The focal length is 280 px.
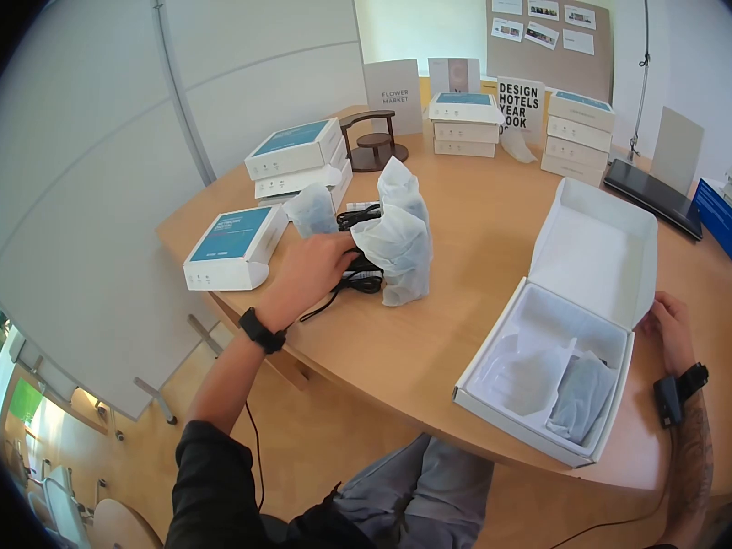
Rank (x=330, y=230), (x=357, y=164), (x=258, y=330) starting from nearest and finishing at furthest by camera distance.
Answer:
(x=258, y=330)
(x=330, y=230)
(x=357, y=164)

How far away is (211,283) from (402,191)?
14.90 inches

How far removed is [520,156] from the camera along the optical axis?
2.027 ft

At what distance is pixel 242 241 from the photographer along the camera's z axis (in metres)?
0.48

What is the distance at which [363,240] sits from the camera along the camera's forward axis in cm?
30.7

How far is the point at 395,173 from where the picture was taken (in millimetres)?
398

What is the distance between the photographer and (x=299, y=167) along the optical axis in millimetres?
515

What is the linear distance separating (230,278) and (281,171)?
0.782 feet

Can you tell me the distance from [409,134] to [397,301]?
703 millimetres

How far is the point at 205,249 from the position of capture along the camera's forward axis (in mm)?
496

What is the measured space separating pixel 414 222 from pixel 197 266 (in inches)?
16.30

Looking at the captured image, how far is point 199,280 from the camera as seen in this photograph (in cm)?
47.5

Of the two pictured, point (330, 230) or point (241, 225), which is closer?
point (330, 230)

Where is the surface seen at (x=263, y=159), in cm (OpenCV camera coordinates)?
(-21.4, -23.3, 51.3)

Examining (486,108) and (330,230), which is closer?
(330,230)

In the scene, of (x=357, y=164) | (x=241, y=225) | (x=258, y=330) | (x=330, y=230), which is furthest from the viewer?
(x=357, y=164)

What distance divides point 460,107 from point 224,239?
618 millimetres

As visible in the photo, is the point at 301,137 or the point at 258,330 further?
the point at 301,137

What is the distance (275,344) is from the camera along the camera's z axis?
323mm

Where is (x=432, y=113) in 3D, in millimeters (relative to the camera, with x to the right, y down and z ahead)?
(159, -400, 601)

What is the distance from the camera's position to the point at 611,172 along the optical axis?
20.89 inches

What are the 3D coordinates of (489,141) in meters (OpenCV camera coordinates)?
(0.317, -0.346, 0.618)

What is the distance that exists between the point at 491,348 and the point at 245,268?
387 mm
